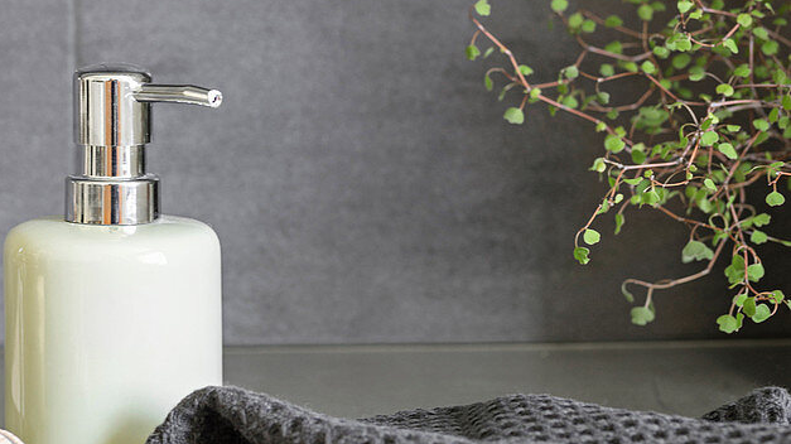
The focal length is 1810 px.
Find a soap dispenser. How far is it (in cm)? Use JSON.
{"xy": [109, 300], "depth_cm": 64.0}
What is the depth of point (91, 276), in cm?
64.0
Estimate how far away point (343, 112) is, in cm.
86.2
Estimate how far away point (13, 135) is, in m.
0.85
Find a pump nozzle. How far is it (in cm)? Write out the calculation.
Pixel: (119, 143)
Endpoints: (97, 222), (140, 70)
Size in pixels = √((140 - 97)² + (222 - 70)²) = 158 px
Physical size ≈ 5.9 cm
Distance from the camera = focal length · physical size / size in pixels = 1810 · 5.9 / 158 = 67.6 cm
